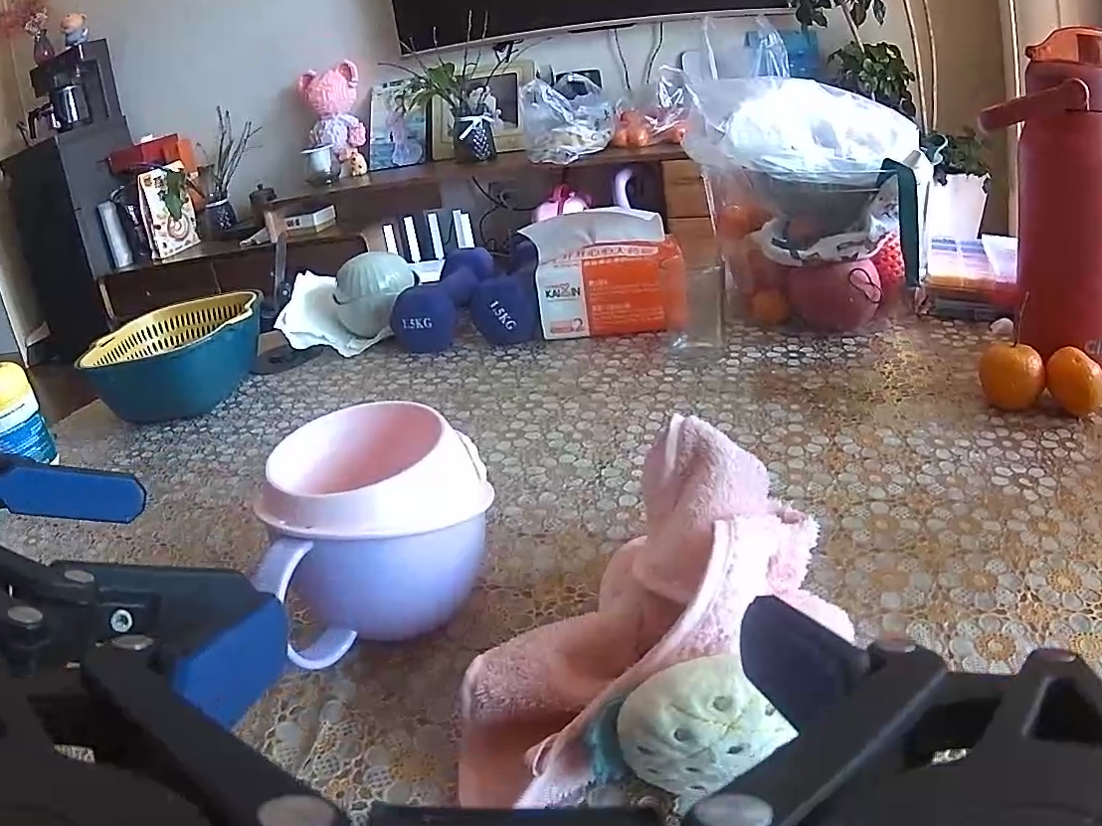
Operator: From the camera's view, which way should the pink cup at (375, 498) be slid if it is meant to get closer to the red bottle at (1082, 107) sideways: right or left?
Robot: right
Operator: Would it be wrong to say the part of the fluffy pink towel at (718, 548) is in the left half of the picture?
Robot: yes
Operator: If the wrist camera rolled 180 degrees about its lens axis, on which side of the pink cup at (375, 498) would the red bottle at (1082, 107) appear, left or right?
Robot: left
